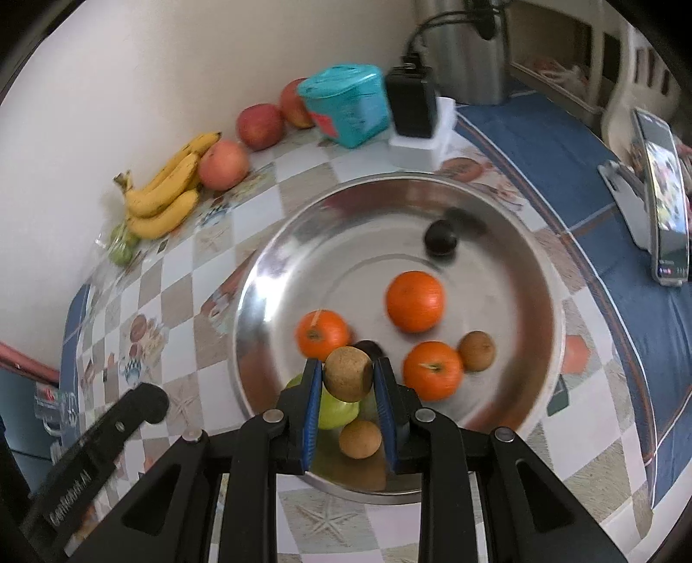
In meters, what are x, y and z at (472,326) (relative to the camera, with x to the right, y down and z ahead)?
(0.088, 0.020, 0.167)

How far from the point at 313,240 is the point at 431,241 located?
0.322 ft

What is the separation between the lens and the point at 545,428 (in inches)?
4.80

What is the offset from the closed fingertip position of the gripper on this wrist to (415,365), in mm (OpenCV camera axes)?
(39, 2, 16)

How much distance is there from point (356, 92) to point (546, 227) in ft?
0.722

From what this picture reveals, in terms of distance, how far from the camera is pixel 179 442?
6.0 cm

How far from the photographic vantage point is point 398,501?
0.112 meters

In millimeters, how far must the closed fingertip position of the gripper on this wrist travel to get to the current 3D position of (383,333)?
64

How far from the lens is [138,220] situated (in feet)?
1.074

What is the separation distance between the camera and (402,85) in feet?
0.528

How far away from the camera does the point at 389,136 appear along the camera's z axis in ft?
0.879

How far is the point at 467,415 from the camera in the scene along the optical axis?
0.145 metres

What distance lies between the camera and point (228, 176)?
0.295 meters

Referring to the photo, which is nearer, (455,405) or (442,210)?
(455,405)

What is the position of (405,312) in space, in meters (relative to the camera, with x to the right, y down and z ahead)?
(0.037, 0.009, 0.156)

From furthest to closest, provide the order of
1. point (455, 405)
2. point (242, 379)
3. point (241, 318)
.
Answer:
point (241, 318) > point (242, 379) > point (455, 405)

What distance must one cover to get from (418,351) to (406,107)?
197 mm

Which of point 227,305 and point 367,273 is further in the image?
point 227,305

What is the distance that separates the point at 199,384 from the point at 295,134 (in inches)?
13.80

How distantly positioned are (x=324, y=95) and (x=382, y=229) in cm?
15.4

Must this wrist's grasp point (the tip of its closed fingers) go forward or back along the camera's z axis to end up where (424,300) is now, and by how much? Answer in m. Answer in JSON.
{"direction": "forward", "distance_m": 0.022}

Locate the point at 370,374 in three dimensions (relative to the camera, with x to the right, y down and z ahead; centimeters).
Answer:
(1.2, 3.4, 11.6)

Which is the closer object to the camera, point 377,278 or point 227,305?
point 377,278

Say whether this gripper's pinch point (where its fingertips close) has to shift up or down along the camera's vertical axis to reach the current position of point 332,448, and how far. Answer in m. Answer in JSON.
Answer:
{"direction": "down", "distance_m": 0.064}

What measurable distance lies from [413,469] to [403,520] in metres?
0.119

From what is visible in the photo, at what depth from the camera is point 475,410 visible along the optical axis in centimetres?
14.4

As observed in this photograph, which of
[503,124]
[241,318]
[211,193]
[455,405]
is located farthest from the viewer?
[211,193]
